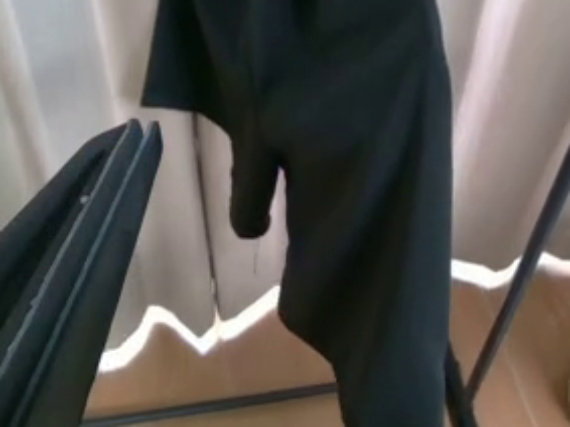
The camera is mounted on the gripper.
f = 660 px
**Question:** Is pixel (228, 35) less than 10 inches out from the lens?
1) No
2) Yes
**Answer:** 1

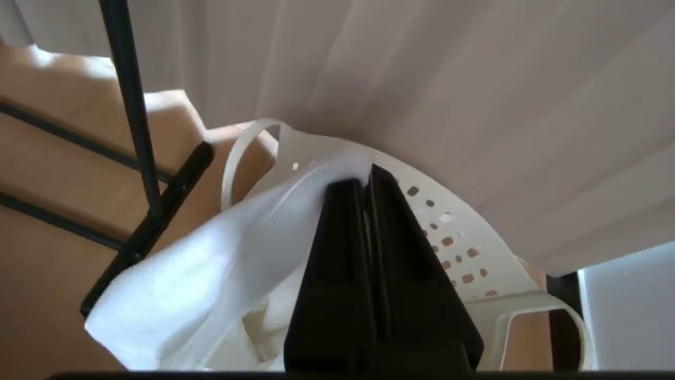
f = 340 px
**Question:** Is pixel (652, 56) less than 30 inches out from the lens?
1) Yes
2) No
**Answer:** 1

